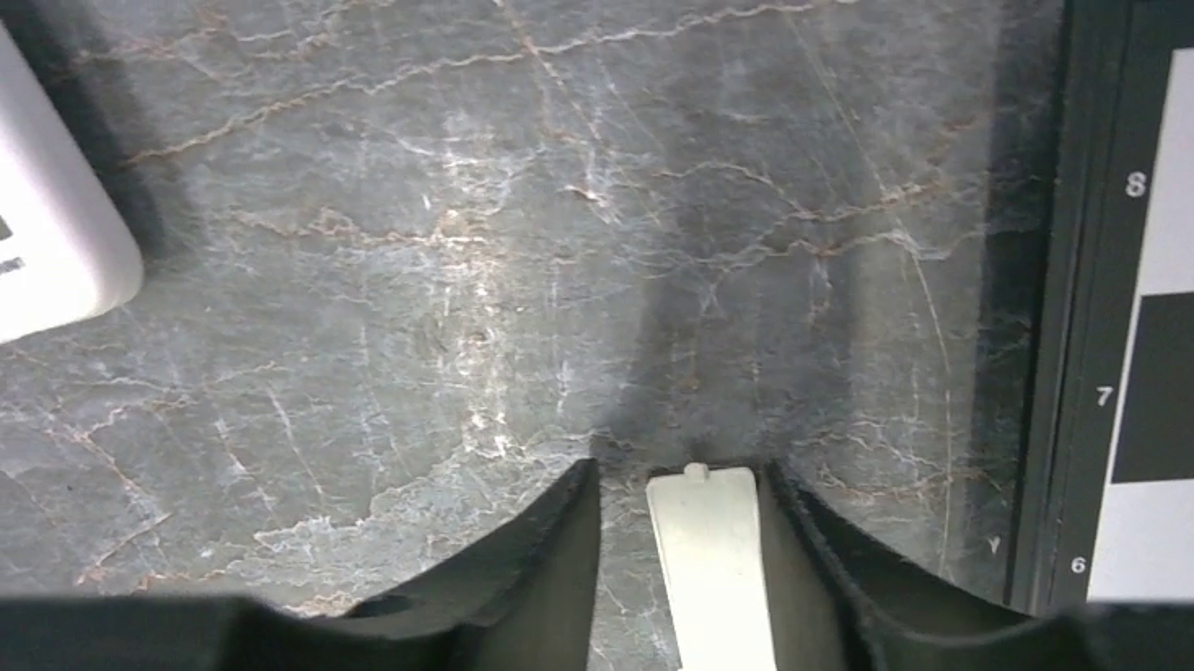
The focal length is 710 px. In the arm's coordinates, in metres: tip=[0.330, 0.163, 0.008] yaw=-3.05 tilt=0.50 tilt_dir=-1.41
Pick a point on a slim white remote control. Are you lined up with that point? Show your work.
Slim white remote control: pixel (69, 251)
Spot straight below the gripper: (680, 465)
Offset right in the picture ~ -0.101 m
Offset up in the picture ~ 0.050 m
Picture right, in the arm's axes = (cos(yaw), sin(yaw)) = (cos(-3.05), sin(-3.05)) = (-0.996, -0.091)
Picture up, in the arm's axes = (-sin(yaw), cos(yaw)) = (0.091, -0.996)
Move = offset right * picture right + offset up * picture up = -0.101 * (-0.996, -0.091) + 0.050 * (0.091, -0.996) = (0.105, -0.041) m
New position = tip + move = (0.330, 0.163) + (0.105, -0.041) = (0.435, 0.122) m
Length of the move = sqrt(0.105**2 + (-0.041)**2) = 0.113 m
Lined up (within 0.02 m)? 0.113 >= 0.02, so no
